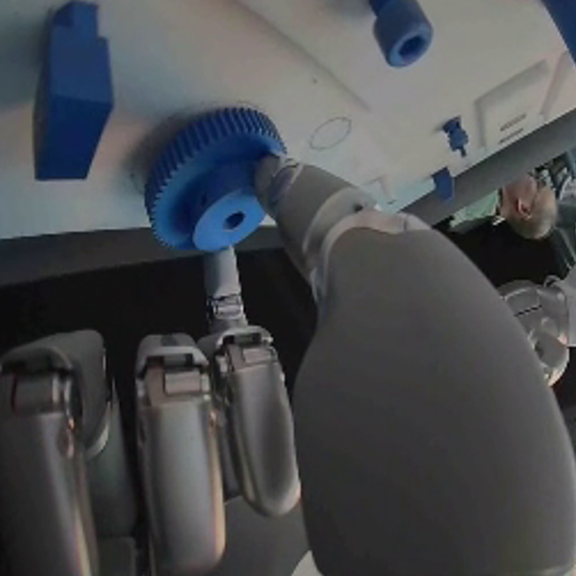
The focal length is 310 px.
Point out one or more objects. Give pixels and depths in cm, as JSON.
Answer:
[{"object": "gear", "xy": [212, 180], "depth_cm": 11.7}]

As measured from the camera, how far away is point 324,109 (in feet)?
0.42

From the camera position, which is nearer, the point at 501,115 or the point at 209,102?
the point at 209,102

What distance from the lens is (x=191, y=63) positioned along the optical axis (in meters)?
0.08

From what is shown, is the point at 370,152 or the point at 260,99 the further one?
the point at 370,152

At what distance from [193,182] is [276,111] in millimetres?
40

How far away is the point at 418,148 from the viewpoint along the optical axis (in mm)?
205

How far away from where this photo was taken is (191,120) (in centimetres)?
10.5

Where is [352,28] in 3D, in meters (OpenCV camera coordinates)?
(0.017, -0.057, 0.072)

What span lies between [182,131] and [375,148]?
12.1 centimetres

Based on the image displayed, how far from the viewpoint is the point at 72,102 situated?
0.141 feet

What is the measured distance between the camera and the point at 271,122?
0.12 metres

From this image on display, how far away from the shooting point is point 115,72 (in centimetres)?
6.8

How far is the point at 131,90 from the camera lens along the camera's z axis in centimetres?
7.7

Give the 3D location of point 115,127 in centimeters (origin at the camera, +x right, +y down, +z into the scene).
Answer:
(-5.5, -4.1, 8.6)

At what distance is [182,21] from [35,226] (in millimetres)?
92

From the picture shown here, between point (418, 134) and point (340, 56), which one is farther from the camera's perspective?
point (418, 134)

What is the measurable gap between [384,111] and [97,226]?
144mm
